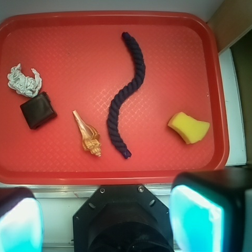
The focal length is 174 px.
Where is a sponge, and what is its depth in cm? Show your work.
Position in the image: (188, 126)
Endpoints: (168, 121), (204, 136)
Apparent size = √((204 - 168)² + (136 - 121)²) = 39 px
Real size ≈ 5.9 cm
Distance = focal length · real size / apparent size = 174 · 5.9 / 39 = 26.3 cm
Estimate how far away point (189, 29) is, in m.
0.312
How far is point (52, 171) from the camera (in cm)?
28.7
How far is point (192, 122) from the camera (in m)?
0.264
